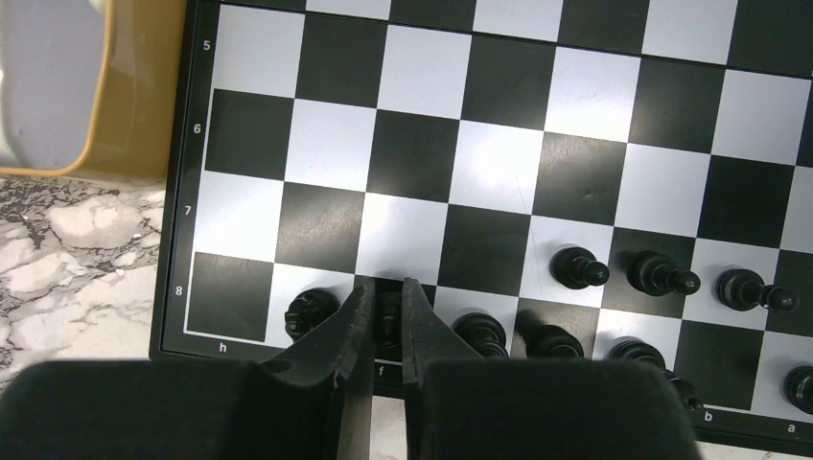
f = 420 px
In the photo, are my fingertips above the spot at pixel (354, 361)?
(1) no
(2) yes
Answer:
2
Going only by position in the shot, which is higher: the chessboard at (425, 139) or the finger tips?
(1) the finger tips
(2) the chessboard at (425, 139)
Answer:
2
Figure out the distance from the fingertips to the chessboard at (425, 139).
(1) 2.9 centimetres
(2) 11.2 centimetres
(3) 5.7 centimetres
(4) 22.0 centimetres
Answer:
3
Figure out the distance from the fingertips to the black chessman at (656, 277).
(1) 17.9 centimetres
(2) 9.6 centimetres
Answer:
2
